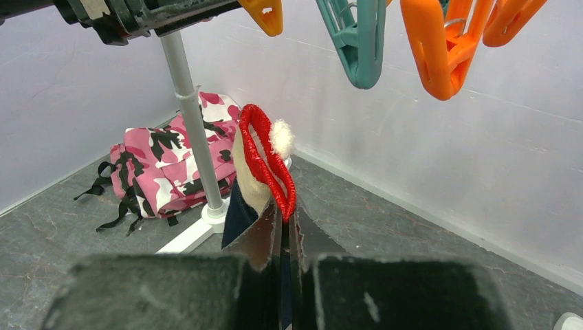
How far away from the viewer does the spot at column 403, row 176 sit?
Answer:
~55.2 cm
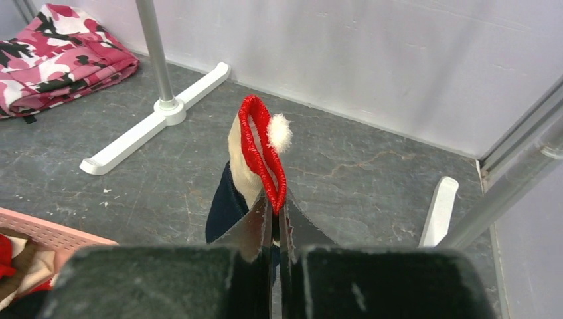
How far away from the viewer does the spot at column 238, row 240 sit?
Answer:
~8.1 cm
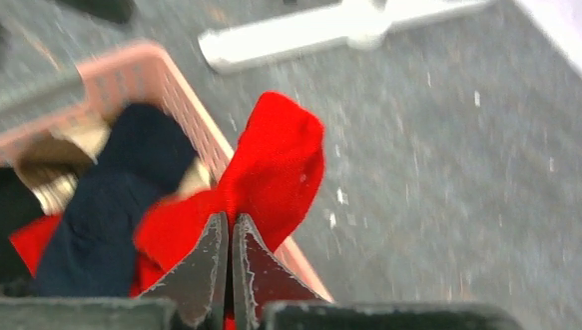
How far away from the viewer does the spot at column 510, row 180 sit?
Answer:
~45.5 cm
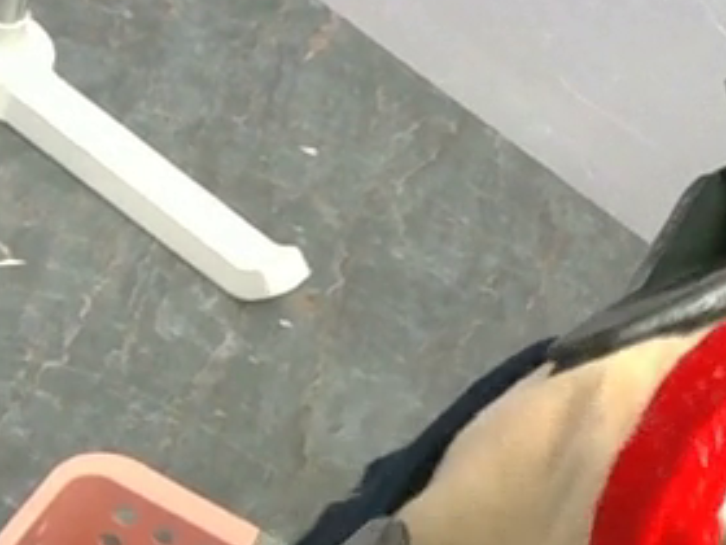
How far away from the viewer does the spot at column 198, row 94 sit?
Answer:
~68.3 cm
